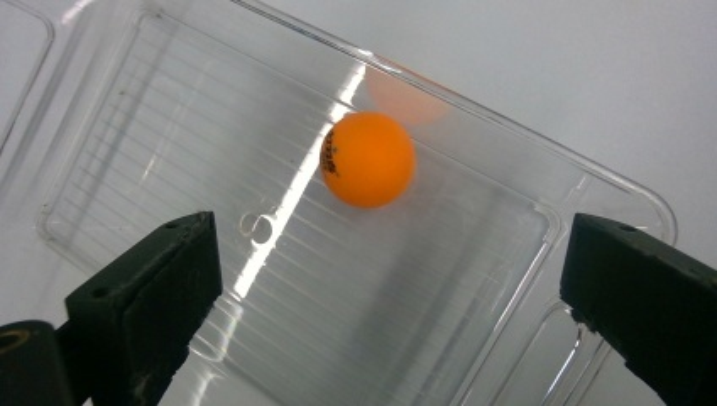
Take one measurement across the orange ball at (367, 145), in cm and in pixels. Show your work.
Real size ≈ 3.7 cm
Edge pixels: (367, 112), (367, 207)
Size in the image = 207 - 112 = 95 px
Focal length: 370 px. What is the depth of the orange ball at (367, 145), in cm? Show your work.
Distance from the camera = focal length × real size / size in the image = 370 × 3.7 / 95 = 14.4 cm
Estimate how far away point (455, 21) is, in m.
0.17
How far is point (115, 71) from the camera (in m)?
0.21
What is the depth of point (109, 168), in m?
0.21
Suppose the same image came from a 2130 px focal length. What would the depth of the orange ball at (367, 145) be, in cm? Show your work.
Distance from the camera = focal length × real size / size in the image = 2130 × 3.7 / 95 = 83.0 cm
